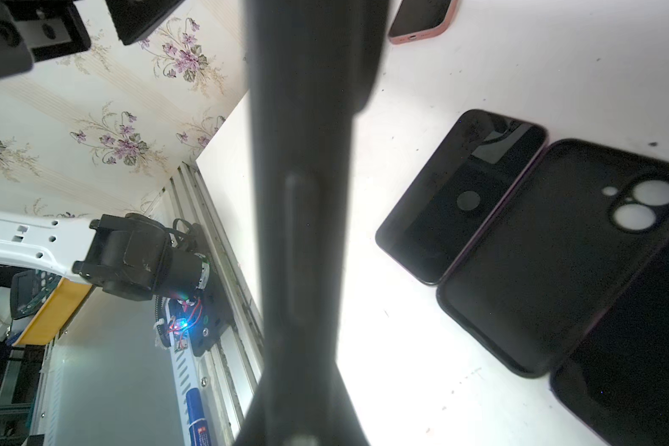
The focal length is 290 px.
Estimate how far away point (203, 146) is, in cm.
66.5
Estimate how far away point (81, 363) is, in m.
0.564
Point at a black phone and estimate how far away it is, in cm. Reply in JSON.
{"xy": [626, 381], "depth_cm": 15.3}
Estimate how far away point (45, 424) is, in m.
0.558
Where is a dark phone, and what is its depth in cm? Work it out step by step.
Position in the image: (487, 150)
Edge pixels: (426, 162), (491, 212)
Span in pixels = √((491 - 426)² + (212 - 162)²) = 82 px
Physical span ≈ 6.8 cm
Distance from the camera = focal length × physical span / span in pixels = 290 × 6.8 / 82 = 24.0 cm
